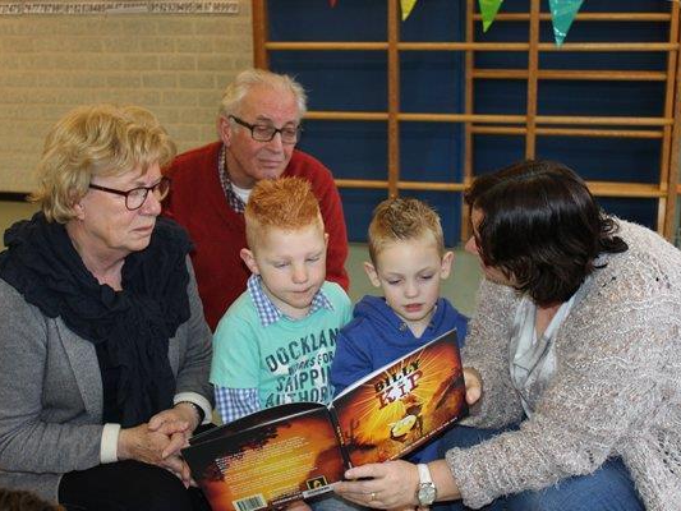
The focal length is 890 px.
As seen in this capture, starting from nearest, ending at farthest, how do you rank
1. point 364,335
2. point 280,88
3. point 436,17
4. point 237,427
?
1. point 237,427
2. point 364,335
3. point 280,88
4. point 436,17

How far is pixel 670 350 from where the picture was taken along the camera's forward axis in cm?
177

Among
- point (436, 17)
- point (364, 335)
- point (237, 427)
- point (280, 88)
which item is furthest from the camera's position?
point (436, 17)

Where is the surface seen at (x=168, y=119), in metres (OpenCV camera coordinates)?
(-1.23, -0.97, 6.33)

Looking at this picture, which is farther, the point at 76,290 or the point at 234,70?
the point at 234,70

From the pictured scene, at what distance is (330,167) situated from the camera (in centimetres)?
568

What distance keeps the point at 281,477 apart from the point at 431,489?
0.32m

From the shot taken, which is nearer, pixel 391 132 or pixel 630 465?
pixel 630 465

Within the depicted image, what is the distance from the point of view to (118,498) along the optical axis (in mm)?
1907

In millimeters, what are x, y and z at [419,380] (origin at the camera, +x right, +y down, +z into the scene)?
(169, 266, 1892)

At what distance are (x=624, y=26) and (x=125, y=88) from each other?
3417 millimetres

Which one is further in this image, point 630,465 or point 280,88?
point 280,88

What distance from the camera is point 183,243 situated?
2.26 meters

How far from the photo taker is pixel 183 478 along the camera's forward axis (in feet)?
6.68

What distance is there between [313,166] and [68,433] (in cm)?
125

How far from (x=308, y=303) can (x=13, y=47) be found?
17.6 ft

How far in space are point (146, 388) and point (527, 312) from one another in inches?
36.6

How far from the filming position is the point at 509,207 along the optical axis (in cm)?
177

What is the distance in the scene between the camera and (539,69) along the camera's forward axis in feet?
17.8

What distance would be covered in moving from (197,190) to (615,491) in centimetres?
156

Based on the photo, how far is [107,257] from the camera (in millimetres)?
2071

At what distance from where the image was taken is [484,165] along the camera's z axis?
18.9 ft

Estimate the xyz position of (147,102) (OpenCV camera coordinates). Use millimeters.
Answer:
(-1381, -1093, 6337)
